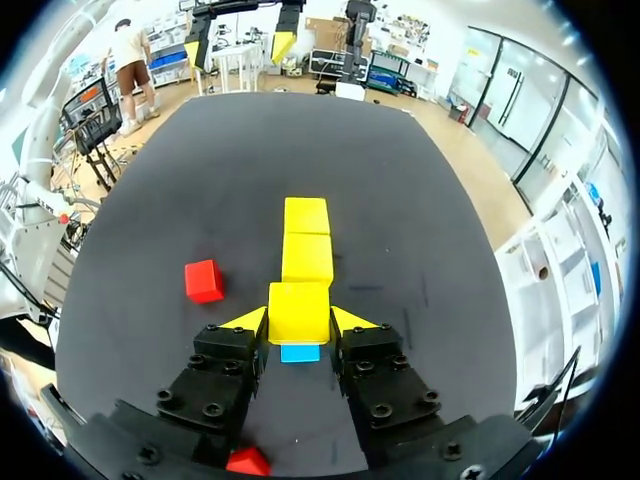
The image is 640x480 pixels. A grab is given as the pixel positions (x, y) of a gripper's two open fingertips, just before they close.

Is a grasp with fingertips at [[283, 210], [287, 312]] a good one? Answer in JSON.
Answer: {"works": true}

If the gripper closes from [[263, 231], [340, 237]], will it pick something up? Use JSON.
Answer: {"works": true}

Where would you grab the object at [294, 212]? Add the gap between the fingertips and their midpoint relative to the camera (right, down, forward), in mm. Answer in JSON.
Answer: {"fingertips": [[268, 254], [336, 256]], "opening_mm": 52, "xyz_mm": [-2, 18, 161]}

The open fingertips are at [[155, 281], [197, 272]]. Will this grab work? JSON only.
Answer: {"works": false, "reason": "finger_hits_object"}

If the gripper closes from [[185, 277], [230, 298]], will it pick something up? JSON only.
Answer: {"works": true}

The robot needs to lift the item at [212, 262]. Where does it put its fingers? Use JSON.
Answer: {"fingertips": [[184, 290], [232, 280]]}

